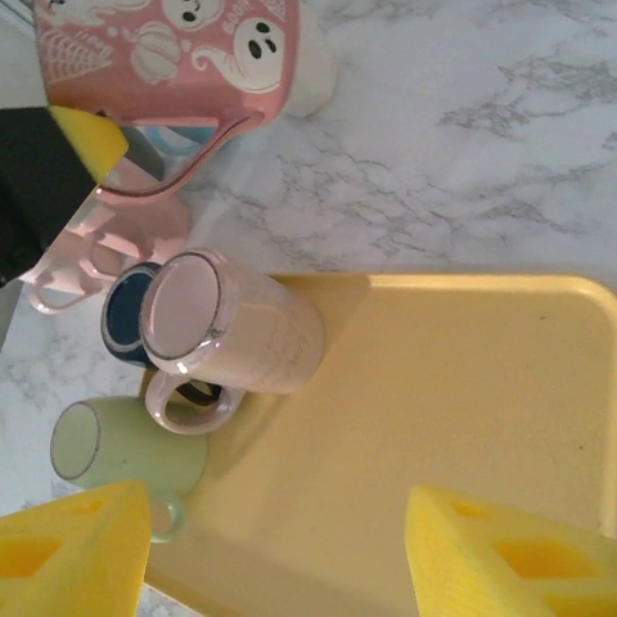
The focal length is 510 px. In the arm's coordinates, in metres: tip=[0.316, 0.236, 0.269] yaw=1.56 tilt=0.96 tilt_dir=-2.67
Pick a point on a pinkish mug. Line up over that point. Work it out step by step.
Pinkish mug: at (225, 64)
Going straight down, the gripper lands at: (525, 514)
Error right in the picture ≈ -0.061 m
Error up in the picture ≈ 0.193 m
Picture right, in the arm's axes = (cos(yaw), sin(yaw)) = (cos(1.56), sin(1.56)) = (0.011, 1.000)
Picture up, in the arm's axes = (-sin(yaw), cos(yaw)) = (-1.000, 0.011)
Move = error right * picture right + error up * picture up = -0.061 * (0.011, 1.000) + 0.193 * (-1.000, 0.011) = (-0.194, -0.059) m
Target = tip + move = (0.316, 0.236) + (-0.194, -0.059) = (0.122, 0.177) m
Distance to move = sqrt((-0.194)^2 + (-0.059)^2) = 0.203 m
Already lined up (within 0.02 m)? 0.203 >= 0.02, so no
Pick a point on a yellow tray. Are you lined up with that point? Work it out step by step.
Yellow tray: at (478, 386)
Going straight down, the gripper lands at: (525, 514)
Error right in the picture ≈ -0.014 m
Error up in the picture ≈ 0.075 m
Picture right, in the arm's axes = (cos(yaw), sin(yaw)) = (cos(1.56), sin(1.56)) = (0.011, 1.000)
Picture up, in the arm's axes = (-sin(yaw), cos(yaw)) = (-1.000, 0.011)
Move = error right * picture right + error up * picture up = -0.014 * (0.011, 1.000) + 0.075 * (-1.000, 0.011) = (-0.075, -0.013) m
Target = tip + move = (0.316, 0.236) + (-0.075, -0.013) = (0.241, 0.223) m
Distance to move = sqrt((-0.075)^2 + (-0.013)^2) = 0.076 m
Lined up (within 0.02 m)? 0.076 >= 0.02, so no
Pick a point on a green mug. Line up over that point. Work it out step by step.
Green mug: at (108, 440)
Going straight down, the gripper lands at: (525, 514)
Error right in the picture ≈ -0.247 m
Error up in the picture ≈ 0.048 m
Picture right, in the arm's axes = (cos(yaw), sin(yaw)) = (cos(1.56), sin(1.56)) = (0.011, 1.000)
Picture up, in the arm's axes = (-sin(yaw), cos(yaw)) = (-1.000, 0.011)
Move = error right * picture right + error up * picture up = -0.247 * (0.011, 1.000) + 0.048 * (-1.000, 0.011) = (-0.051, -0.246) m
Target = tip + move = (0.316, 0.236) + (-0.051, -0.246) = (0.265, -0.010) m
Distance to move = sqrt((-0.051)^2 + (-0.246)^2) = 0.251 m
Already lined up (within 0.02 m)? 0.251 >= 0.02, so no
